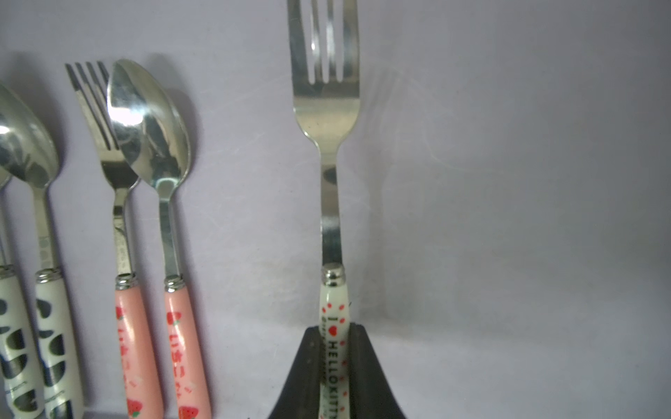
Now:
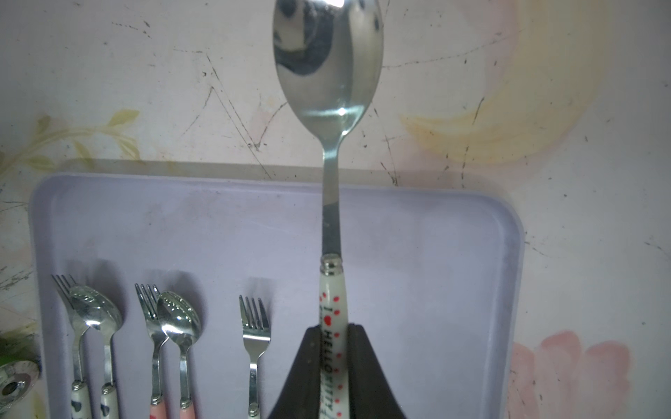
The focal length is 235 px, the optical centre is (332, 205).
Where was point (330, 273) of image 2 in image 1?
moved
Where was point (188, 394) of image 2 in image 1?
[177, 270]
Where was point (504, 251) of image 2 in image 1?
out of view
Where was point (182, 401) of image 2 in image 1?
[169, 281]
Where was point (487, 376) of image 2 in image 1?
out of view
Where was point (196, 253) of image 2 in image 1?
[174, 16]
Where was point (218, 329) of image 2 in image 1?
[220, 154]
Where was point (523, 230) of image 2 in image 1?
out of view
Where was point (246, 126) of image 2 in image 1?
out of view
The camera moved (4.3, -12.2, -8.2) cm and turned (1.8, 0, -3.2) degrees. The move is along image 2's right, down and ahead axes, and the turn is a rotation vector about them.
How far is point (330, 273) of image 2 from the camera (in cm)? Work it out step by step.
In image 1: it moved, so can't triangulate
Depth by eye ≈ 9.2 cm
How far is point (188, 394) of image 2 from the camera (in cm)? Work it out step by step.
In image 1: (177, 270)
Lens distortion: small, but non-square pixels can throw off triangulation
Depth by eye ≈ 20.4 cm
